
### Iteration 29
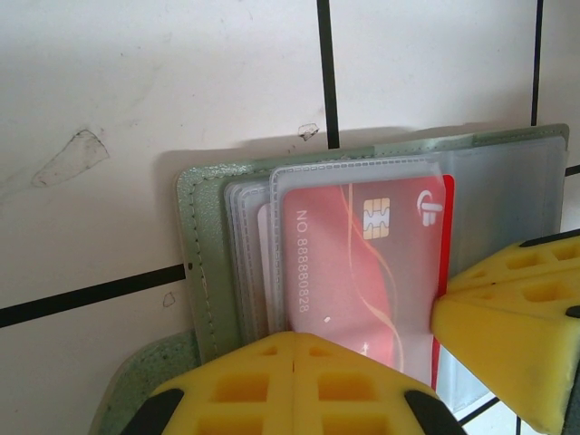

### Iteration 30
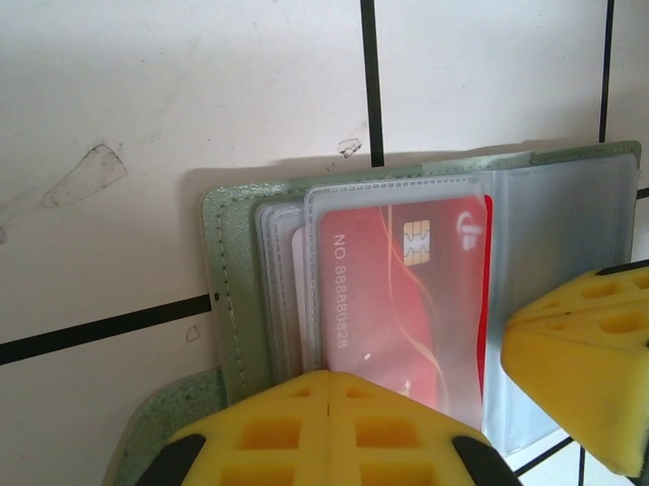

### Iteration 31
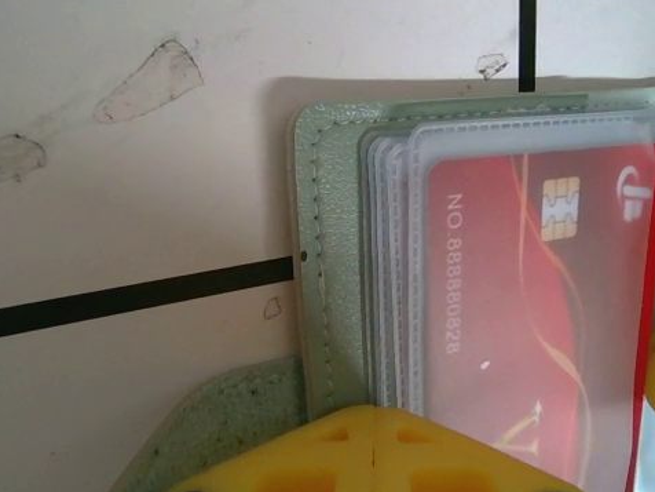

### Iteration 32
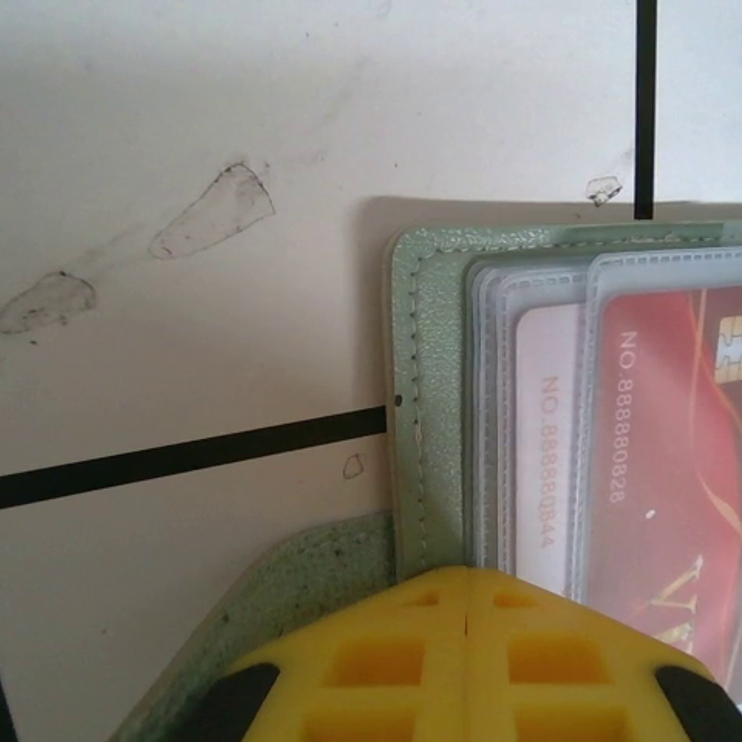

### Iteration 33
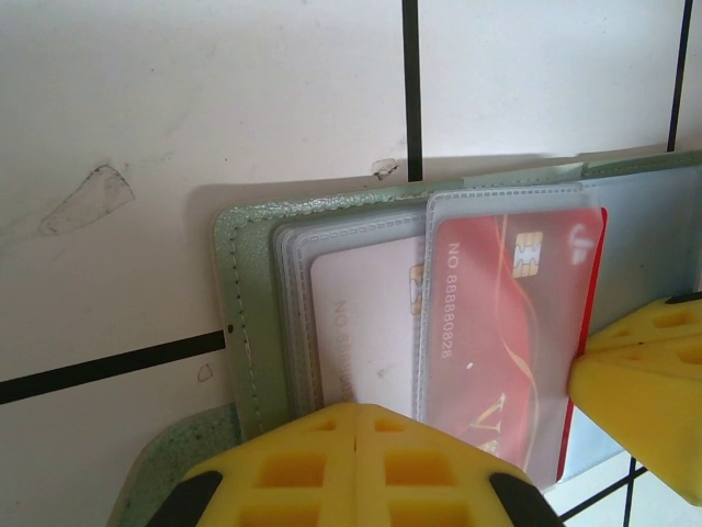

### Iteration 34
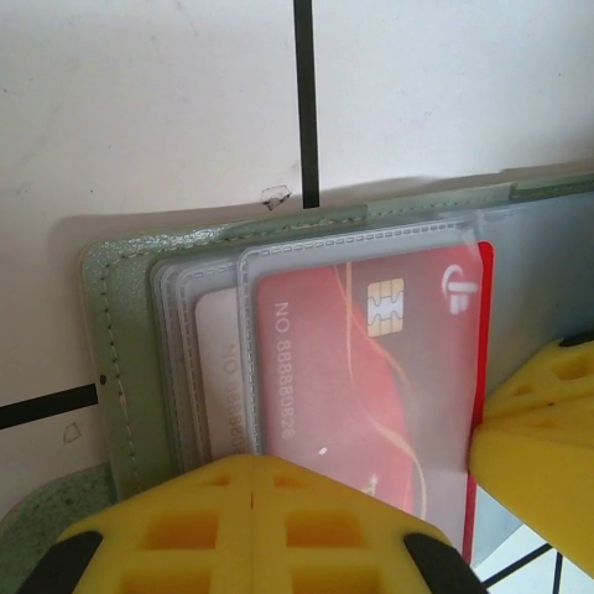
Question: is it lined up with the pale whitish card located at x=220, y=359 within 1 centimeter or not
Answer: No.

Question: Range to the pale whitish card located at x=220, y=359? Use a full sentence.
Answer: Relative to the camera, the pale whitish card located at x=220, y=359 sits at a depth of 8.7 centimeters.

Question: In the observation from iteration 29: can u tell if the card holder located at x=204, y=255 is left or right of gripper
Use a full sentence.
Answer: With the gripper as reference, the card holder located at x=204, y=255 sits to the left.

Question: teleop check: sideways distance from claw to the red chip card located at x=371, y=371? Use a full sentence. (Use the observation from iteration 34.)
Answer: The left/right displacement of the red chip card located at x=371, y=371 relative to the tool tip is 2.5 centimeters right.

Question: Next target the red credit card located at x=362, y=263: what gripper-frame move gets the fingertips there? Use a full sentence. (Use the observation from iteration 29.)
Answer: For the jaws to reach the red credit card located at x=362, y=263, they need to travel 1.9 centimeters right, 1.9 centimeters up and 1.2 centimeters forward.

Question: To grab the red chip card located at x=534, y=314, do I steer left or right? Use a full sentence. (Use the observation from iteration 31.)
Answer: To center on the red chip card located at x=534, y=314, the arm must translate right.

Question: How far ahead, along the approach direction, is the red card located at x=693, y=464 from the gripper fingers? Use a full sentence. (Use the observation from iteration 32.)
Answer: The approach depth from the fingertips to the red card located at x=693, y=464 is about 1.5 centimeters.

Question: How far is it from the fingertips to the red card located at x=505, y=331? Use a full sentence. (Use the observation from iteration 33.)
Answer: The distance separating the red card located at x=505, y=331 from the fingertips is 4.4 centimeters.

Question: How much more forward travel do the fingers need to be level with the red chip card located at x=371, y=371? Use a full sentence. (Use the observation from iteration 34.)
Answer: Counting only the direction the gripper points, the red chip card located at x=371, y=371 is ahead of the jaw tips by 1.5 centimeters.

